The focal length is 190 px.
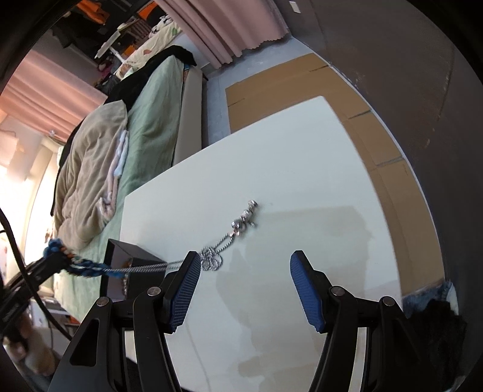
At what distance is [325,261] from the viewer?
0.149 m

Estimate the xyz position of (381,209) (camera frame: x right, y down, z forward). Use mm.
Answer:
(123, 2, 133)

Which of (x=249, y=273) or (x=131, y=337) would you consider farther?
(x=131, y=337)

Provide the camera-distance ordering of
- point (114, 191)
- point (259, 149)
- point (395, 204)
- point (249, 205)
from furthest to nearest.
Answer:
1. point (395, 204)
2. point (114, 191)
3. point (259, 149)
4. point (249, 205)

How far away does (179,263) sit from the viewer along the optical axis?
0.232 meters

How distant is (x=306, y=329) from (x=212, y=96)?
1.409 m

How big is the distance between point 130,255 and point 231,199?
0.150 meters

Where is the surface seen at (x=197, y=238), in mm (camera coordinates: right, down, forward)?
(-60, 39, 230)

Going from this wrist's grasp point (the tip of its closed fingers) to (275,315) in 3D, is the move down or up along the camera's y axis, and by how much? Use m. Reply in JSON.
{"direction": "down", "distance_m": 0.066}

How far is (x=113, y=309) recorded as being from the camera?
0.062 meters

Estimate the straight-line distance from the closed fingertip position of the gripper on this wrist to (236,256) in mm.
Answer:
69

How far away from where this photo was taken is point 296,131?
204 millimetres

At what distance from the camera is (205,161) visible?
0.267 metres

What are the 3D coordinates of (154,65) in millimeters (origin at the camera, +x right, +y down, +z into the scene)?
(-552, -873, 796)

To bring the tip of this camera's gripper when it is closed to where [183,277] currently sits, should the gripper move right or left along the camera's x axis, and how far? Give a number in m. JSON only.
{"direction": "left", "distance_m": 0.033}

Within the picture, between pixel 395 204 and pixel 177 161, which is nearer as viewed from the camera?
pixel 395 204

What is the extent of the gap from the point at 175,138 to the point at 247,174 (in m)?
0.556

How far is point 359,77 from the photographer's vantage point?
21.21 inches

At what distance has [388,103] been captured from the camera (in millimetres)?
438

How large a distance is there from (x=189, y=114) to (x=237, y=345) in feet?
3.061

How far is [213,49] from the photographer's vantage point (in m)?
1.028

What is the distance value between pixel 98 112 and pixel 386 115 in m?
1.143

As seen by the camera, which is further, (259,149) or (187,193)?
(187,193)

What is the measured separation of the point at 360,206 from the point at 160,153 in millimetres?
590

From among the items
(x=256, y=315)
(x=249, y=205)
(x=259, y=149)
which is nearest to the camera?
(x=256, y=315)

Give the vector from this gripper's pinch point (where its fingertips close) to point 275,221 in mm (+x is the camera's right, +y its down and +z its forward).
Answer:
(31, -22, 56)

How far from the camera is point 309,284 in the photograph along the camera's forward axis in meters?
0.084
